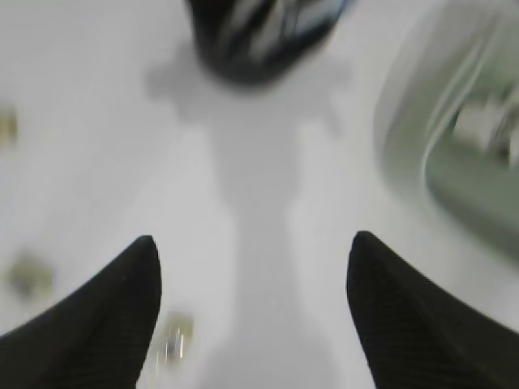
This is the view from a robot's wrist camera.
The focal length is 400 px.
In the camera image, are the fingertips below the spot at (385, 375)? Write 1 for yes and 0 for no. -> 0
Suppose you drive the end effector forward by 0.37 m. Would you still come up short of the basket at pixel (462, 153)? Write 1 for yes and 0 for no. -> 0
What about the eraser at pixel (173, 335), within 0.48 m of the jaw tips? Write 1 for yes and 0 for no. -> 1
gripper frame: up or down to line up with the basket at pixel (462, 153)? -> down
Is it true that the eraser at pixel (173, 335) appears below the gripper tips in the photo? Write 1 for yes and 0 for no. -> 1
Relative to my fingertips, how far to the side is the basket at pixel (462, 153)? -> right by 0.164 m
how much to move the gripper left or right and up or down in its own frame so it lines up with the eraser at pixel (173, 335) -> left by 0.061 m, then down by 0.155 m
